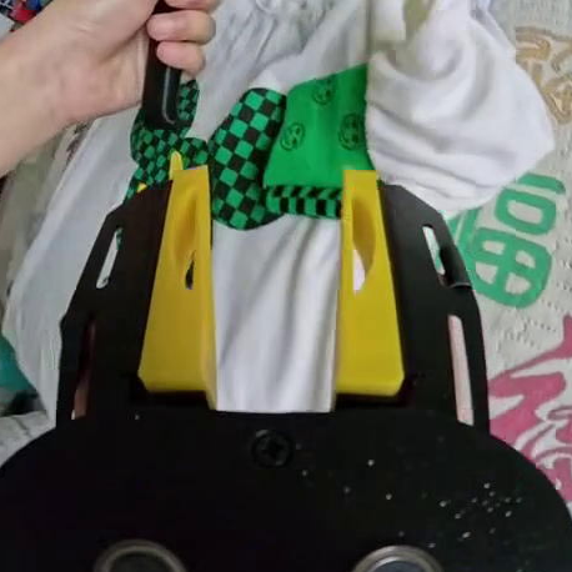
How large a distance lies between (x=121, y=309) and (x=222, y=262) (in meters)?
0.233

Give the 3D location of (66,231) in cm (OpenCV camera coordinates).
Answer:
(-31.9, -6.2, 45.2)

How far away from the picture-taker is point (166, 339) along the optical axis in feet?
0.236

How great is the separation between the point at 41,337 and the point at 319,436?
0.546 meters

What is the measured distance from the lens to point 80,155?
17.35 inches

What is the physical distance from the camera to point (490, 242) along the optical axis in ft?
0.694

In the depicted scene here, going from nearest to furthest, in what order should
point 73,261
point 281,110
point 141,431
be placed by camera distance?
point 141,431
point 281,110
point 73,261

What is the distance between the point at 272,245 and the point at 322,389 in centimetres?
11.7

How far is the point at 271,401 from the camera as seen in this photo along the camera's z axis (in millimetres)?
282

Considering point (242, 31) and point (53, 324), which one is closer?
point (242, 31)

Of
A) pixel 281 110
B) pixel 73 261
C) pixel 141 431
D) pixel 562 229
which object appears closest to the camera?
pixel 141 431

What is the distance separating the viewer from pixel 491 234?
21.1 cm

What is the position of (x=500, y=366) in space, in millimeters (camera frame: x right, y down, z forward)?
(136, 60, 208)

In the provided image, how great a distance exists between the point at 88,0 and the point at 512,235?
0.907 ft

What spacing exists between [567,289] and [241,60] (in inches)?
13.79

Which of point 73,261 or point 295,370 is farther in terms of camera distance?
point 73,261

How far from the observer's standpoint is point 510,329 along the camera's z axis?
8.06 inches

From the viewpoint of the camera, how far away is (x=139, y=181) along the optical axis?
375 mm

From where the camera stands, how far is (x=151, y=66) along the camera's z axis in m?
0.150

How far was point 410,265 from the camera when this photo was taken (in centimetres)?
8.3

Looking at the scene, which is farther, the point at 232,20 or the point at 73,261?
the point at 73,261

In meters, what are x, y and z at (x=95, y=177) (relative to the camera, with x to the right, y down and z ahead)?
(-0.266, -0.136, 0.428)

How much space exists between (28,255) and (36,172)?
233.1 centimetres
